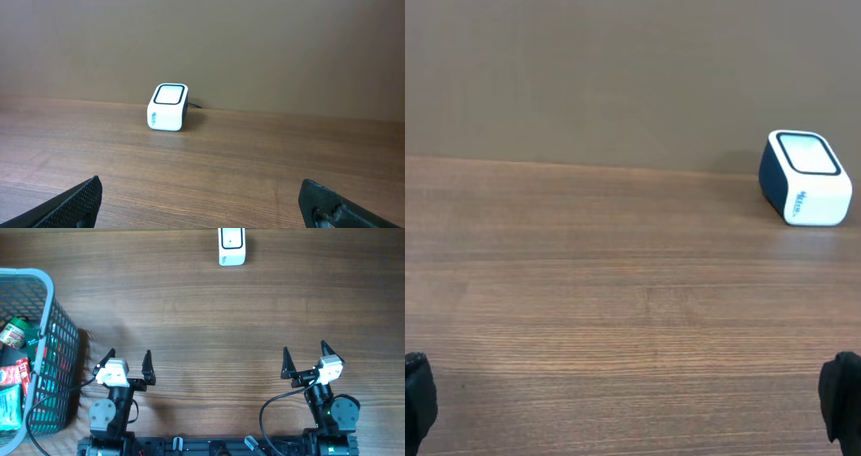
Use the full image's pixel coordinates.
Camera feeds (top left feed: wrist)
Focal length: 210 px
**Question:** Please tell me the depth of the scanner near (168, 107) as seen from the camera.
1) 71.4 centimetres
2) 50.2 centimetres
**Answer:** 2) 50.2 centimetres

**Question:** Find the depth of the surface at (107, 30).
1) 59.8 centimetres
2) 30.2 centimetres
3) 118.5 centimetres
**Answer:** 1) 59.8 centimetres

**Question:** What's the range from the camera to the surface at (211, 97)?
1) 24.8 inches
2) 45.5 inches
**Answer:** 1) 24.8 inches

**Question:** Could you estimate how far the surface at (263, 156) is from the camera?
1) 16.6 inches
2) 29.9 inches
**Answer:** 1) 16.6 inches

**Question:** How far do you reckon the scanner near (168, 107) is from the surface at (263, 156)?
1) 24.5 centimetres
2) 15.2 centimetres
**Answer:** 1) 24.5 centimetres

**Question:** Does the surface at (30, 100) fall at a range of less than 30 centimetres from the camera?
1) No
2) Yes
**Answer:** 1) No

